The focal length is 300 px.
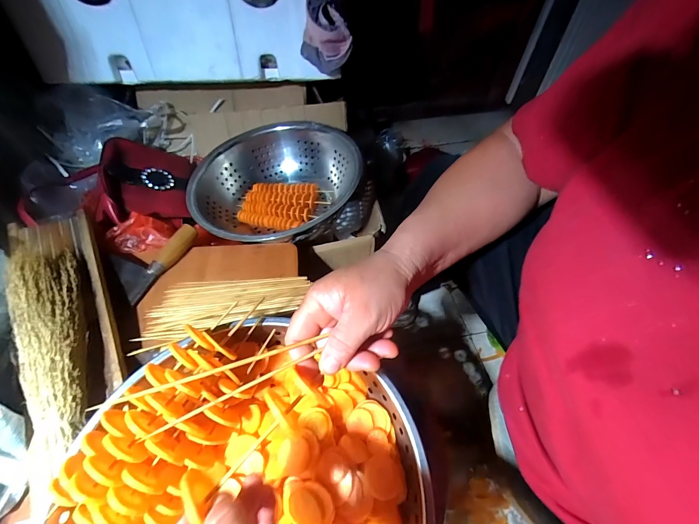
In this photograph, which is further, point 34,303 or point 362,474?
point 34,303

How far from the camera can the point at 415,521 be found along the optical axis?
282 mm

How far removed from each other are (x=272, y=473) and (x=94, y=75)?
30.46 inches

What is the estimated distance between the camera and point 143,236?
539 millimetres

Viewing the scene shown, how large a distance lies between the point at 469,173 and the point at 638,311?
17.6 centimetres

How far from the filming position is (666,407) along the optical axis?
158 millimetres

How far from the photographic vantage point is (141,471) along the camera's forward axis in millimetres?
275

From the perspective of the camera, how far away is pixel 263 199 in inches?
28.64

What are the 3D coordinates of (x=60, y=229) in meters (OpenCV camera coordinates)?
(-0.454, -0.051, 0.477)

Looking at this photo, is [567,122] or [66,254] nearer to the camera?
[567,122]

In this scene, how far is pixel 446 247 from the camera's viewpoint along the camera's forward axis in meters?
0.282

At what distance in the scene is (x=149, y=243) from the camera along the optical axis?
0.556 metres

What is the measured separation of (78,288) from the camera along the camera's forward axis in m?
0.414

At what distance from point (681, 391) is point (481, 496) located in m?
0.535

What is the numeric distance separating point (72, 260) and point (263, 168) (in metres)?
0.452

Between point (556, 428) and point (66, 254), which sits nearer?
point (556, 428)

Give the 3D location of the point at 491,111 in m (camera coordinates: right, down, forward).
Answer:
(0.671, -0.714, 1.437)

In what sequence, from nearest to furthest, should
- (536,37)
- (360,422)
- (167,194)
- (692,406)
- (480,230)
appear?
(692,406) < (480,230) < (360,422) < (167,194) < (536,37)

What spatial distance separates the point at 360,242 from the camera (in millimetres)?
663

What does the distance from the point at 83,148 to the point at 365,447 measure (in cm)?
78.8

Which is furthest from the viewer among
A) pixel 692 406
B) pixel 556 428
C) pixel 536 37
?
pixel 536 37

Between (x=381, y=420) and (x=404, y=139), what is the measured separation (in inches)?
46.99

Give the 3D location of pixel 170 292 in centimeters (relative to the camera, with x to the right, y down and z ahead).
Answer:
(-29.0, 4.9, 49.3)
